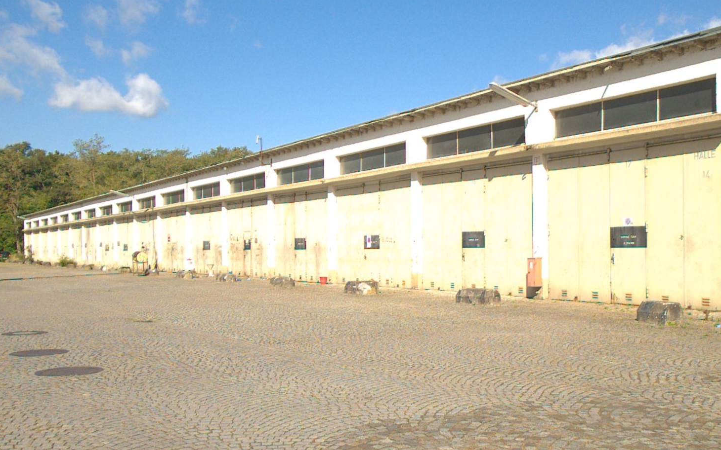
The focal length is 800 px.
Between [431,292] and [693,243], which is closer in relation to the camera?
[693,243]

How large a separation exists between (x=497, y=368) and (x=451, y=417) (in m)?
3.13

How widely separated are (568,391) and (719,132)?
409 inches

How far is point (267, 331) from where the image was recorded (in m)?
15.6

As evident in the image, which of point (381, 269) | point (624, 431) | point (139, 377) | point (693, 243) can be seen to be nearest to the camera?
point (624, 431)

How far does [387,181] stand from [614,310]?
40.1 feet

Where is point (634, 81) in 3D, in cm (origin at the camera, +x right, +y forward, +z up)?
(637, 1835, 319)

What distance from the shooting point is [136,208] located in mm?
57370

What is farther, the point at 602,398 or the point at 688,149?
the point at 688,149

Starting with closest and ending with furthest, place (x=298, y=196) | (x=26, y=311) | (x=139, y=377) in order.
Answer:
(x=139, y=377) → (x=26, y=311) → (x=298, y=196)

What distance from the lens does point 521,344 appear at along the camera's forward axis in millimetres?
12666

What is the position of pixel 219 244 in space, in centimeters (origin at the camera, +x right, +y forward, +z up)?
(-749, 4298, -103)

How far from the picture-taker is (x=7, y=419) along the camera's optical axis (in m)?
7.54

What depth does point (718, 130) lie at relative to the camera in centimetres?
1662

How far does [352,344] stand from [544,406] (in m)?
5.72

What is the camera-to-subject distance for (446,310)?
18517mm

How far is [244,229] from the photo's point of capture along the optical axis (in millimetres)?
39875

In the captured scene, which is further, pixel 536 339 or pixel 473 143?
pixel 473 143

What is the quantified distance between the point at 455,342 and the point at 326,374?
362 cm

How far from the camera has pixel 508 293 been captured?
2240 cm

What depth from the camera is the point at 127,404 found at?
8.26 metres

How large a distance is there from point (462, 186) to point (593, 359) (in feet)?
45.2

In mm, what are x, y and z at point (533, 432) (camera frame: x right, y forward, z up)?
(1453, 6605, -1665)
